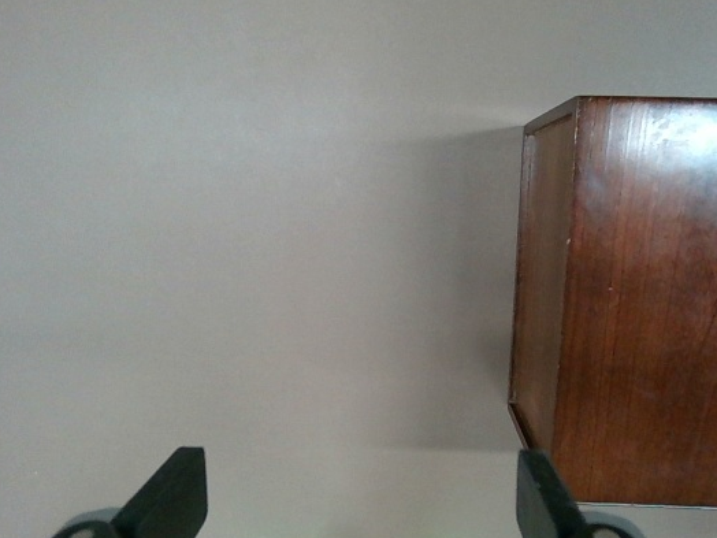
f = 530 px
gap fingertips the wooden box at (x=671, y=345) (metres) = 0.359
